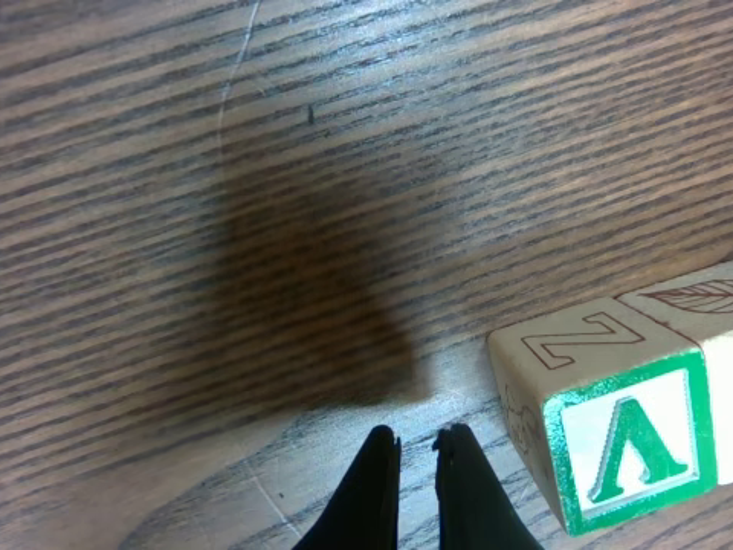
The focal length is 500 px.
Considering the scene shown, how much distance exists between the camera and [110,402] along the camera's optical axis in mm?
106

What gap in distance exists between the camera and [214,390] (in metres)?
0.107

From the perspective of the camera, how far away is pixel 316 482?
0.113m

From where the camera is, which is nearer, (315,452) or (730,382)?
(730,382)

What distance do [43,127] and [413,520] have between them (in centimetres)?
11.1

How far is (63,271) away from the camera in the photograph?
0.325 feet

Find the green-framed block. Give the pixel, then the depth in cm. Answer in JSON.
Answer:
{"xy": [632, 443], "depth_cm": 8.0}

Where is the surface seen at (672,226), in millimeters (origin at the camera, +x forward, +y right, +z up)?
(103, 68, 11)

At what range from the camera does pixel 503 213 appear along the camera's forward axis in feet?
0.331

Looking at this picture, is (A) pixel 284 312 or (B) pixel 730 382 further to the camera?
(A) pixel 284 312

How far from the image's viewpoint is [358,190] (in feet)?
0.322

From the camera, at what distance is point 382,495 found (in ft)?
0.225

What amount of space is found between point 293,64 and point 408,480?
9.2cm

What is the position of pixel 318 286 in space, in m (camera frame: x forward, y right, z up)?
(0.102, -0.009, -0.002)

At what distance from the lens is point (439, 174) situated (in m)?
0.098

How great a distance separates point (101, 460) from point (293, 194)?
0.069 metres
